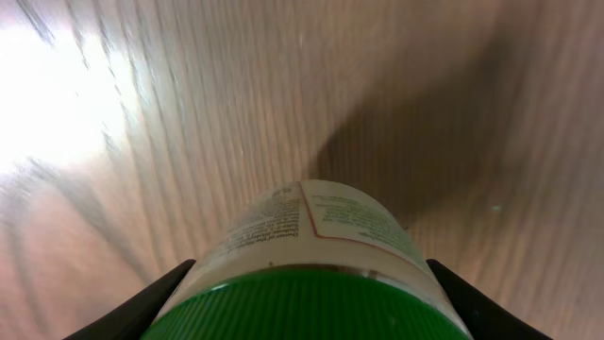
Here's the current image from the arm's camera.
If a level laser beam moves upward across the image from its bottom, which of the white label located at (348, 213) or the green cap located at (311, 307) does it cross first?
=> the green cap
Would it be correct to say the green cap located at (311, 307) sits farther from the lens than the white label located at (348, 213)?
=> no
